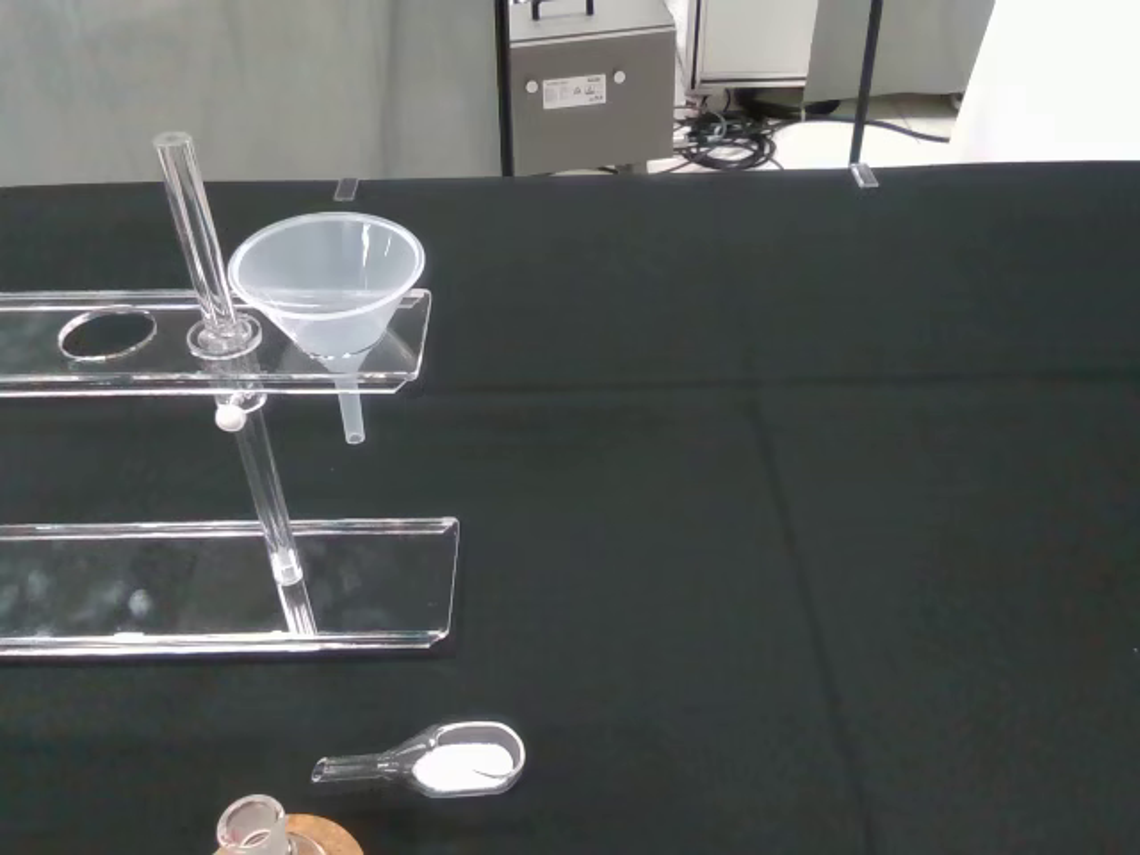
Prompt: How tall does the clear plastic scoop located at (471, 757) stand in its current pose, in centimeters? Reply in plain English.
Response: I'd say 1.5 centimetres.

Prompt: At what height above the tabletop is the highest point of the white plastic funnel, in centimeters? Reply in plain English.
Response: It reaches 22.4 centimetres.

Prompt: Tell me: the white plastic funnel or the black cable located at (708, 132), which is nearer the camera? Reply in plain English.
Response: It looks like the white plastic funnel is nearer.

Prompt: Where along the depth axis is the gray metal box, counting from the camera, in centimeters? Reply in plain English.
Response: That's 192.8 centimetres.

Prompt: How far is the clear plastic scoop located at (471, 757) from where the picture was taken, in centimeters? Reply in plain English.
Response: Its depth is about 55.2 centimetres.

